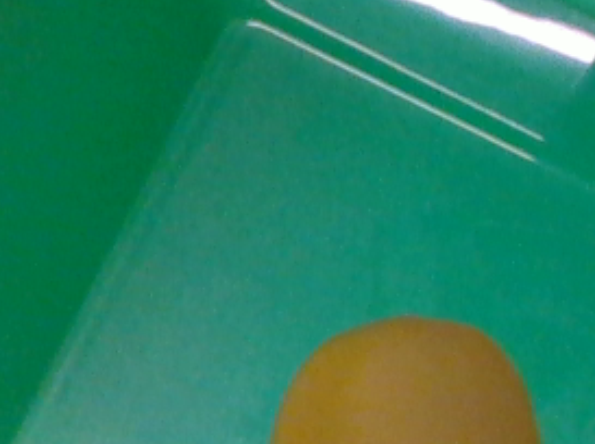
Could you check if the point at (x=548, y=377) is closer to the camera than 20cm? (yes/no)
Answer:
no
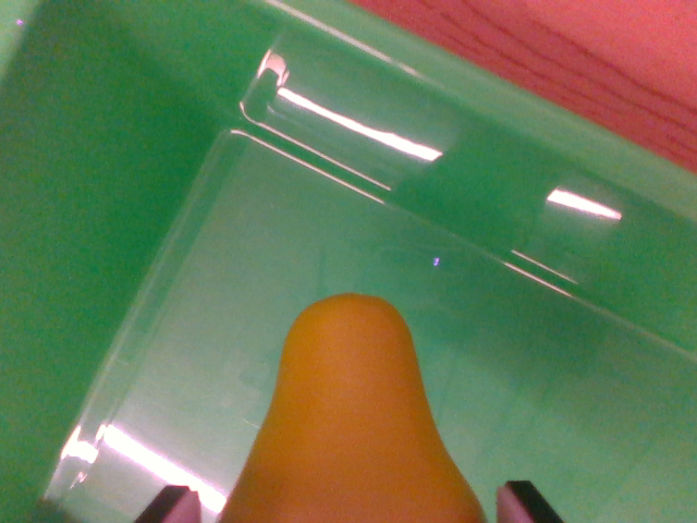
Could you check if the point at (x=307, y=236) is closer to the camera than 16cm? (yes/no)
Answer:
no
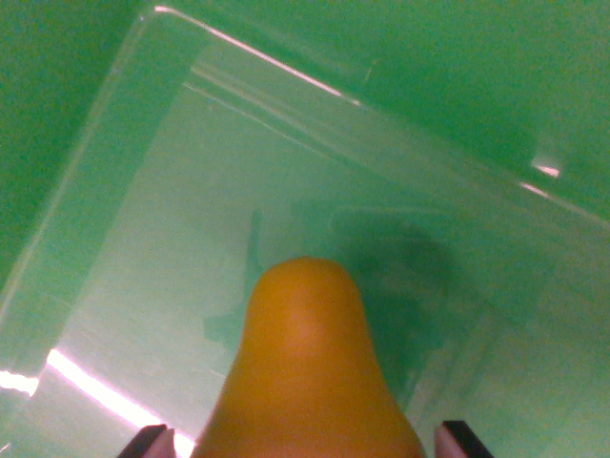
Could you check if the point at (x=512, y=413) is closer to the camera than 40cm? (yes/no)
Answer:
yes
